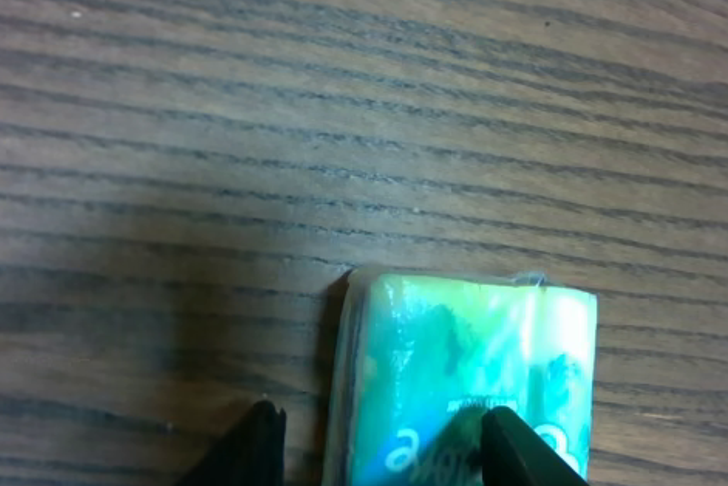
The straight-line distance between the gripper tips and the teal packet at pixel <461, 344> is 2.1 centimetres.
